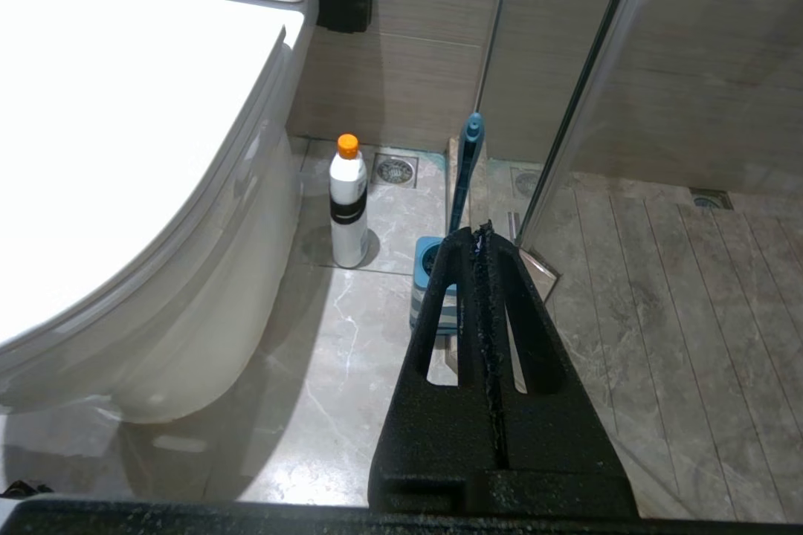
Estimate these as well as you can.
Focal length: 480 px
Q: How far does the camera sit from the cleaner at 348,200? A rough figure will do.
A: Approx. 0.78 meters.
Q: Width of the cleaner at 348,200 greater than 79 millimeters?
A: No.
